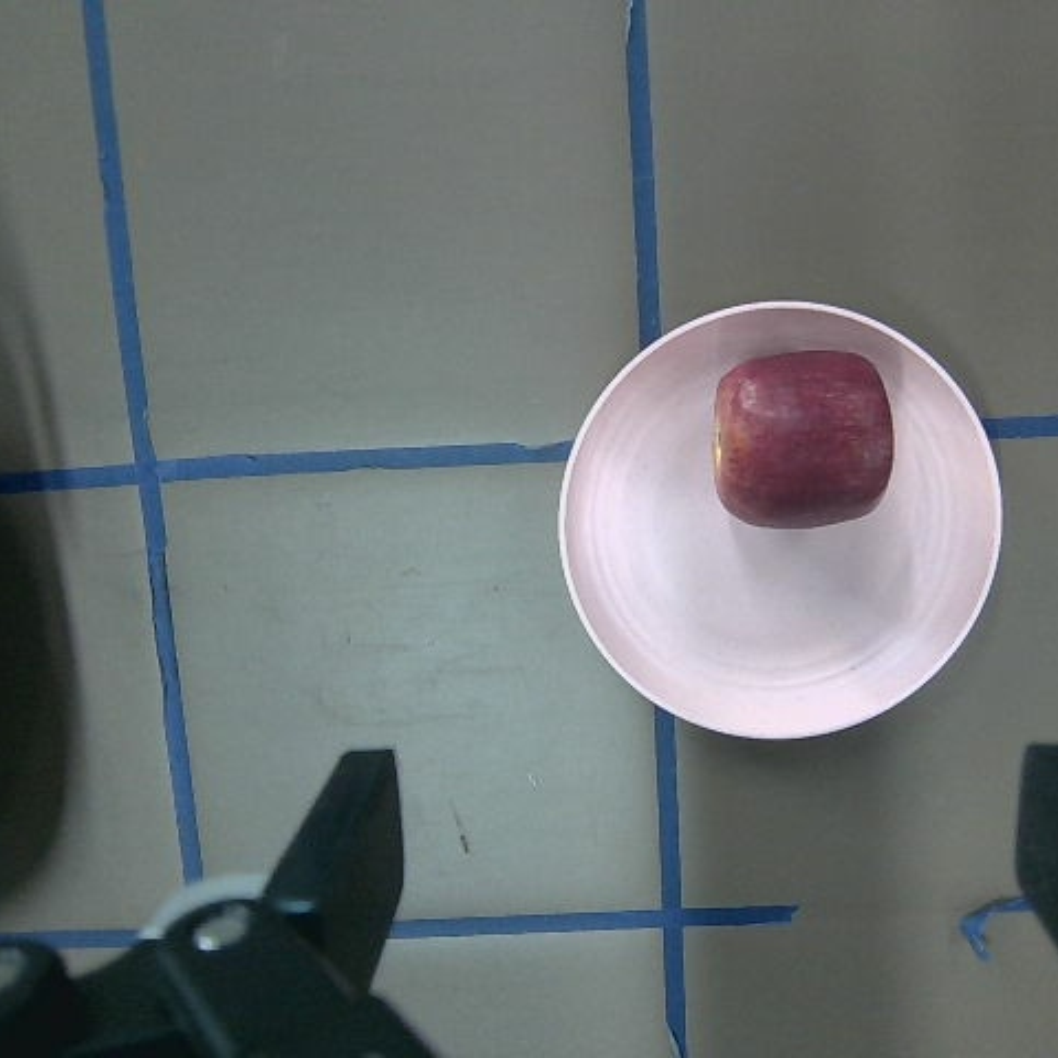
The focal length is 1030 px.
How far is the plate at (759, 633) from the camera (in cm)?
45.8
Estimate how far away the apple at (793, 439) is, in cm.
40.5
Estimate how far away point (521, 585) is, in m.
0.489
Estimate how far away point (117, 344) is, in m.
0.473
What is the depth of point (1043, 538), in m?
0.484
